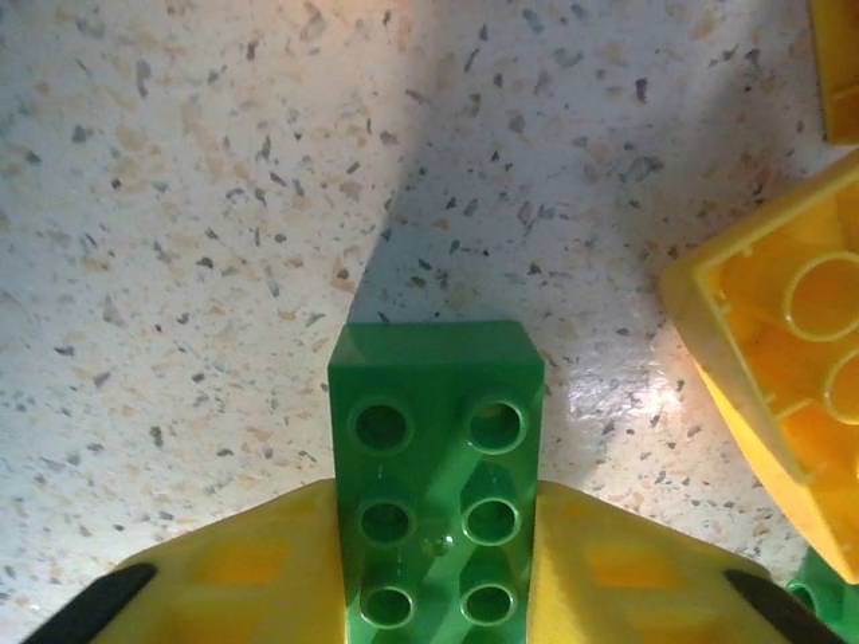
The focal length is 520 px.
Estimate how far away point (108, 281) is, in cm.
8.8
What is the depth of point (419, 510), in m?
0.083
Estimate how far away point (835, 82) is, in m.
0.080
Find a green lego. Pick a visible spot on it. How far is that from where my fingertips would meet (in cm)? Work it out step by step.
Where the fingertips would meet: at (436, 513), depth ≈ 9.3 cm
Green lego: at (436, 403), depth ≈ 7.6 cm
Ahead = object depth − fingertip depth = 7.6 − 9.3 = -1.7 cm
Right of the fingertips ≈ 0.0 cm
Down from the fingertips ≈ -2.2 cm
Distance = √(ahead² + right² + down²) = √((-1.7)² + 0.0² + (-2.2)²) = 2.8 cm
